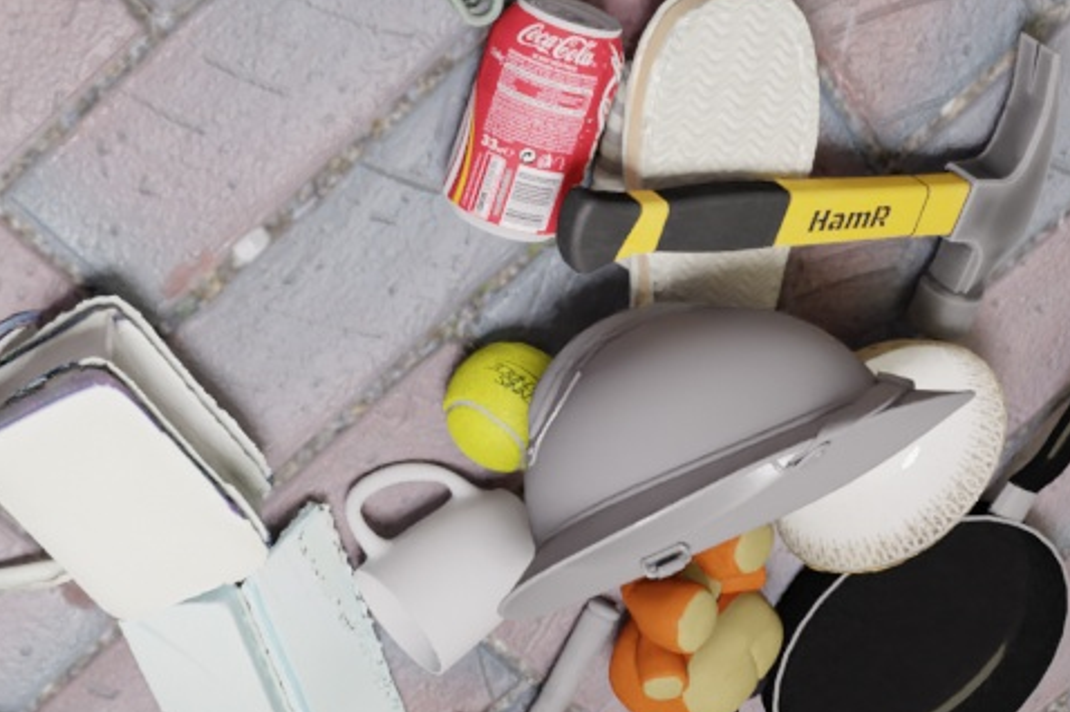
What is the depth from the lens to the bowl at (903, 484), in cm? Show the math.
Edges: (953, 342), (839, 575)
Real size parallel to the image plane ~ 14.5 cm
Apparent size = sqrt((953 - 839)**2 + (575 - 342)**2) = 259 px
Focal length ~ 2050 px
Distance = focal length * real size / apparent size = 2050 * 14.5 / 259 = 114.8 cm
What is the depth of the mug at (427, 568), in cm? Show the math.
Edges: (435, 462), (435, 675)
Real size parallel to the image plane ~ 11.3 cm
Apparent size = 675 - 462 = 213 px
Distance = focal length * real size / apparent size = 2050 * 11.3 / 213 = 108.8 cm
